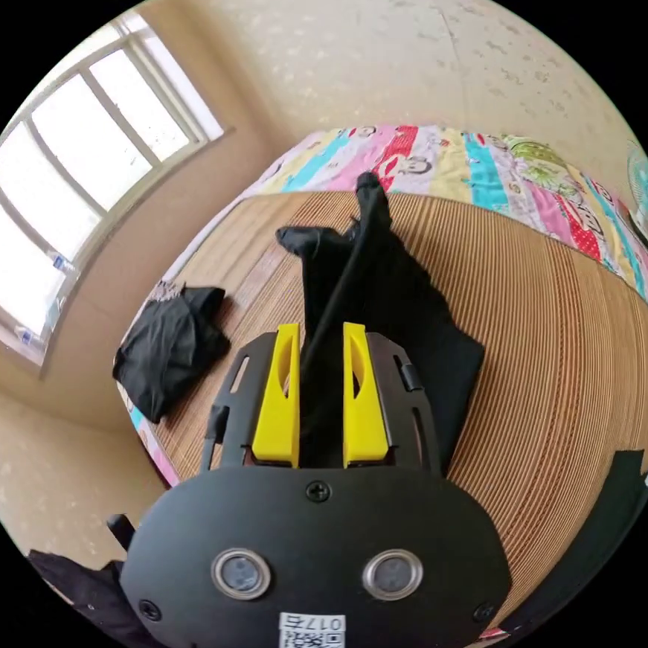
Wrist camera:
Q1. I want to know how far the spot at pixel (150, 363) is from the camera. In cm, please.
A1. Roughly 34.4 cm.

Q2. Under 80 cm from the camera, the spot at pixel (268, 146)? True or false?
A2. false

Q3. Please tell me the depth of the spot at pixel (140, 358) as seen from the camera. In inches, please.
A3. Looks like 14.0 in.

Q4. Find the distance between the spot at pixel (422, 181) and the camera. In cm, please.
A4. 46.3 cm, roughly.

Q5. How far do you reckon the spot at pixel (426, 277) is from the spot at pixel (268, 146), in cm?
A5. Estimated: 160.4 cm.

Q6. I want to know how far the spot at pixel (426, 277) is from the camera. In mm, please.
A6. 296 mm, roughly.

